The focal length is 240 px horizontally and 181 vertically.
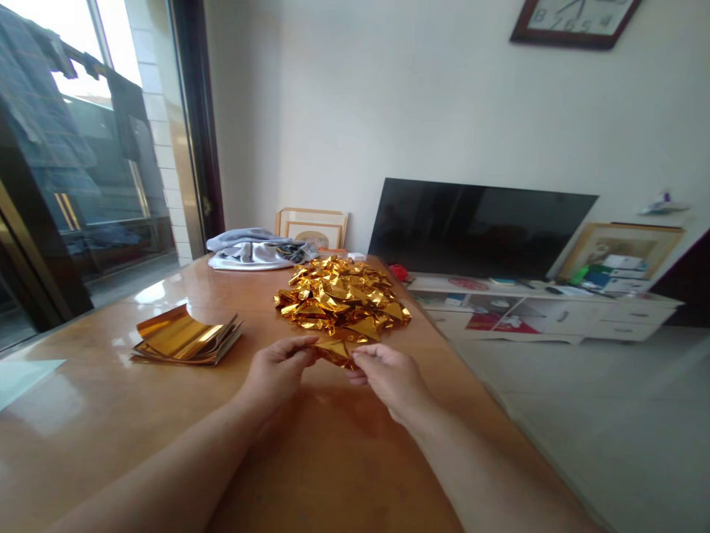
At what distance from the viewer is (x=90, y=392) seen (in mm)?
281

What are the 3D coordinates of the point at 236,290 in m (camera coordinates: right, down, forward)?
(-0.801, 0.218, 1.499)

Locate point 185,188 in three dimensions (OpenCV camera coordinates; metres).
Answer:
(-0.914, -0.556, 1.184)

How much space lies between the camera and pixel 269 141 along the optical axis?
4.854 feet

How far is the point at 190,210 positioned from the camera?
49.65 inches

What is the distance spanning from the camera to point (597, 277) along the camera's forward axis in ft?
6.441

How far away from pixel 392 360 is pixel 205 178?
1.453 meters

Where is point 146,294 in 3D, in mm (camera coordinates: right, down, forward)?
(-2298, 403, 2323)

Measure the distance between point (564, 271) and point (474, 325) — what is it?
3.065 ft

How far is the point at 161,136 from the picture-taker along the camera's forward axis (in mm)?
1097

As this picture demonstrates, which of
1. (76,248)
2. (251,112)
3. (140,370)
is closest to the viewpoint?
(140,370)

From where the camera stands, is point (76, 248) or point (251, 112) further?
point (251, 112)

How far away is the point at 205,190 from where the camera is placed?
3.994 ft

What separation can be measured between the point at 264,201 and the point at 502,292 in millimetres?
1782

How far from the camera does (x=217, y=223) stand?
137.9 centimetres

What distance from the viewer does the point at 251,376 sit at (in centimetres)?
26.8

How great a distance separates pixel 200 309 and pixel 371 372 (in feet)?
5.699

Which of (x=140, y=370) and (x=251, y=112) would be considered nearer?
(x=140, y=370)

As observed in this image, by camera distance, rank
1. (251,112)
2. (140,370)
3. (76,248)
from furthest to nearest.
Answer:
(251,112)
(76,248)
(140,370)

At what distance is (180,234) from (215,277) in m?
0.417

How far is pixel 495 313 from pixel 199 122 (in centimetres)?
235.3

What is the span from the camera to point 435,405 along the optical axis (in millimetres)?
267
